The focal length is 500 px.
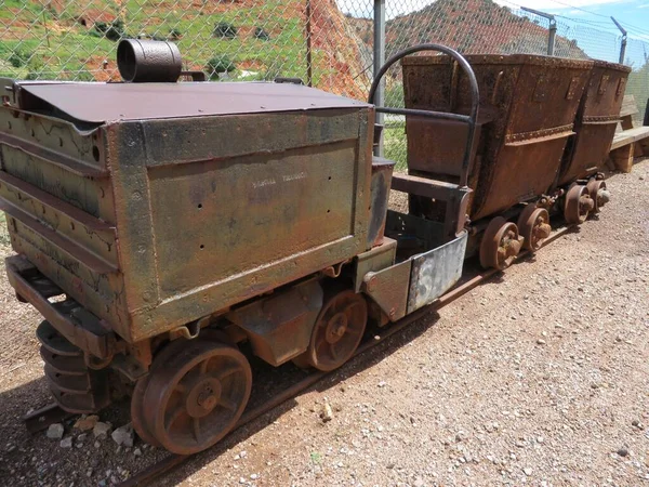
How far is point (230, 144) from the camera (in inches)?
90.0

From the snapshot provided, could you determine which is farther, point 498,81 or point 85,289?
point 498,81

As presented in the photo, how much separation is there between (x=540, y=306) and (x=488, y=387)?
152cm

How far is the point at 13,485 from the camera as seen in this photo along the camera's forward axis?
263 centimetres

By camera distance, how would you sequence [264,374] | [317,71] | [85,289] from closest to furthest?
[85,289] < [264,374] < [317,71]

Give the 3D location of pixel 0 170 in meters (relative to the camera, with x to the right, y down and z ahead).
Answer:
(-1.87, -0.42, 2.91)

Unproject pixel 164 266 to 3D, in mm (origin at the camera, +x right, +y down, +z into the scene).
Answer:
(-700, 102, 2211)

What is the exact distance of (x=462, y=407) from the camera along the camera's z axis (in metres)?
3.28

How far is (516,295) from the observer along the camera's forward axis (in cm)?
486

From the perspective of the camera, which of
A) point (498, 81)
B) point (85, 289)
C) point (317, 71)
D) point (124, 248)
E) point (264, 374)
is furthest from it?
point (317, 71)

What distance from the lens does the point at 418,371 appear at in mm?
3645

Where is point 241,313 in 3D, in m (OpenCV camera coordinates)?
(-0.45, 0.38, 2.75)

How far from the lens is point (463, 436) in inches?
119

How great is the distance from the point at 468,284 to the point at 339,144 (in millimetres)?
2578

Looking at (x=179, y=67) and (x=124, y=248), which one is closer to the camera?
(x=124, y=248)

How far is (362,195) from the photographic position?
10.2ft

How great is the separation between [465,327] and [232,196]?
2666 millimetres

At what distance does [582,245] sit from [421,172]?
2.57 m

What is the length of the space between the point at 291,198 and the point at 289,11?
6.80m

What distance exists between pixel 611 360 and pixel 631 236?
3.37 meters

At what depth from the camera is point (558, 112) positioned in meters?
5.19

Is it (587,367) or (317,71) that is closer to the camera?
(587,367)

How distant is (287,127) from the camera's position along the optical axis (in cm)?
251
